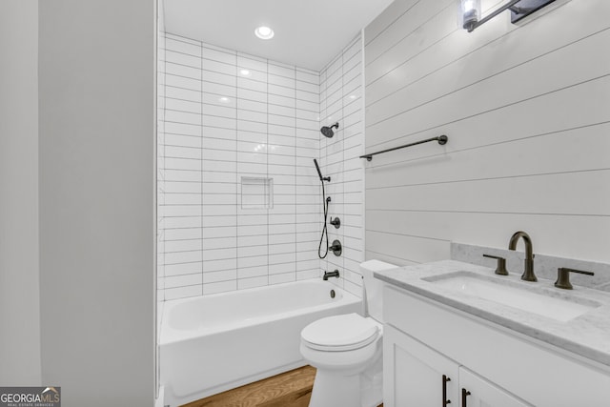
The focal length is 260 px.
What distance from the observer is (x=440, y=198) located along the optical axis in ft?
4.77

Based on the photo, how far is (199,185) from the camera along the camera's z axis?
226cm

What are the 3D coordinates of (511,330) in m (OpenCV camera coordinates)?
(0.56, 0.34, 0.69)

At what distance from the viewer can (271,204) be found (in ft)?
8.39

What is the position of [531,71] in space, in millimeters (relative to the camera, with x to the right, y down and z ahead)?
(943, -552, 1067)

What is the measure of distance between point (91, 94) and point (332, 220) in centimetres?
207

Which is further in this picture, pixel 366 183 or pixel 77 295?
pixel 366 183

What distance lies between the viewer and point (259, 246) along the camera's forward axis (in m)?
2.49

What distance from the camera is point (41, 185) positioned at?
66 centimetres

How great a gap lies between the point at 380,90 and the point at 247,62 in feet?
4.37

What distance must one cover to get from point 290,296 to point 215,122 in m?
1.80

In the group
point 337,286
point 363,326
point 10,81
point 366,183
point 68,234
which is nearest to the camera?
point 10,81

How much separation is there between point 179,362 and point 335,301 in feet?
4.15

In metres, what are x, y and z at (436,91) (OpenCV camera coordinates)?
(0.75, -0.64, 1.48)

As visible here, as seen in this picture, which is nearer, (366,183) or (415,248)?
(415,248)

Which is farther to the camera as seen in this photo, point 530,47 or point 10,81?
point 530,47

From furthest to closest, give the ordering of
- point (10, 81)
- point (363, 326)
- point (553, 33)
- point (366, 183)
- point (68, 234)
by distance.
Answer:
point (366, 183) → point (363, 326) → point (553, 33) → point (68, 234) → point (10, 81)

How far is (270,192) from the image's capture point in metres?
2.57

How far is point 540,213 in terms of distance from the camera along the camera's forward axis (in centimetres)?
105

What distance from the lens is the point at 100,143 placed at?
704 mm

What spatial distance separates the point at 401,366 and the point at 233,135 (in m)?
2.15

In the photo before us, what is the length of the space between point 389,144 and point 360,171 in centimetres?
37

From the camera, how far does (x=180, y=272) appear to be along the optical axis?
2188mm
